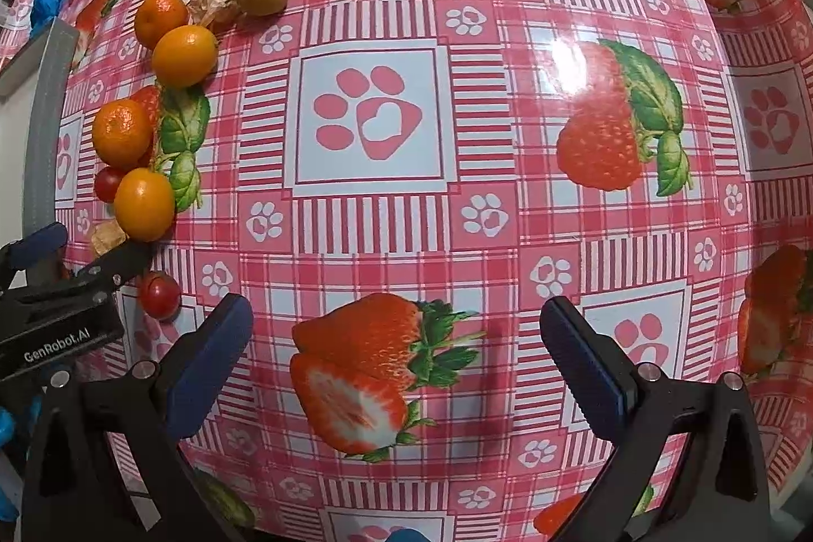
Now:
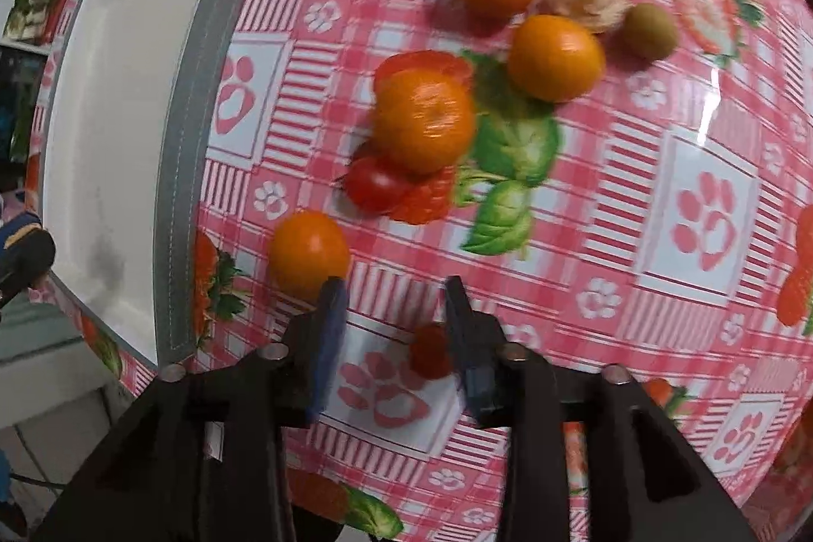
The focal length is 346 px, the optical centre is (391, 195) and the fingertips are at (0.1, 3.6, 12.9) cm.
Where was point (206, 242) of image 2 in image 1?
[63, 267]
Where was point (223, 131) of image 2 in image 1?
[60, 187]
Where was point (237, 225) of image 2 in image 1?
[73, 247]
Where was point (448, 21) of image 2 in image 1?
[151, 64]
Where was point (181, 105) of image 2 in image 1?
[30, 179]
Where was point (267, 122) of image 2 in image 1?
[76, 171]
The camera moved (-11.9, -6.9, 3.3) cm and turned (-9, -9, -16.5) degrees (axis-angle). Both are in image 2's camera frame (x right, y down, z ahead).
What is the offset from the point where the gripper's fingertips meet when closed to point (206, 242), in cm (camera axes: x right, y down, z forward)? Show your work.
Same point in image 1: (63, 267)
Lens distortion: too large to triangulate
Depth by eye ≈ 17.3 cm
Right of the camera ≈ -10.4 cm
Down from the camera ≈ 2.6 cm
From the fingertips = (right, down, depth) - fingertips = (-10.4, 2.6, 17.3) - (0.1, 3.6, 12.9) = (-10.5, -1.0, 4.4) cm
Between the fingers? no
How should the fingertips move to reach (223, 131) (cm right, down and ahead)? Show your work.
Same point in image 1: (60, 187)
Lens distortion: too large to triangulate
Depth by eye ≈ 16.9 cm
Right of the camera ≈ -9.1 cm
Down from the camera ≈ -3.5 cm
From the fingertips = (right, down, depth) - fingertips = (-9.1, -3.5, 16.9) - (0.1, 3.6, 12.9) = (-9.2, -7.1, 4.0) cm
Between the fingers? no
